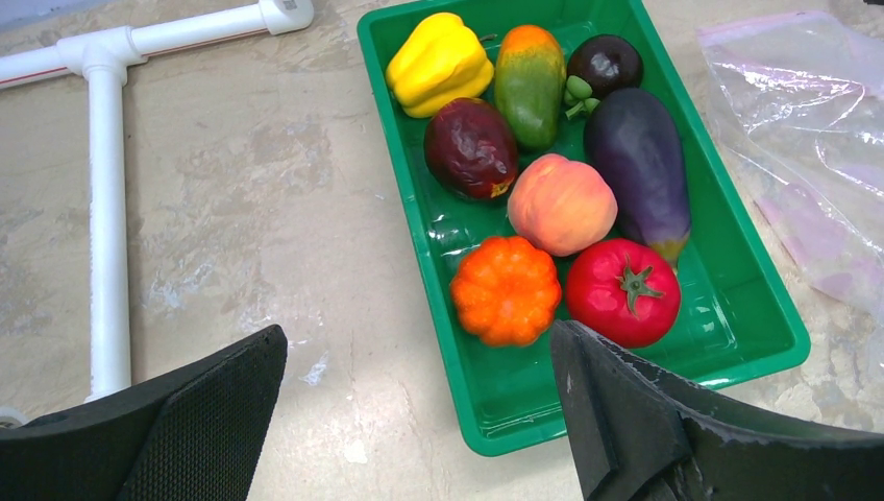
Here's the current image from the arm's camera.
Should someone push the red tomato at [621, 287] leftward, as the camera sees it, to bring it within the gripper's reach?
yes
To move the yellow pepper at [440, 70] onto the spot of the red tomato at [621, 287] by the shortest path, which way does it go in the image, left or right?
right
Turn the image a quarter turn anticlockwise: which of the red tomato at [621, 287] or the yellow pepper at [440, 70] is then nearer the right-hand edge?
the red tomato
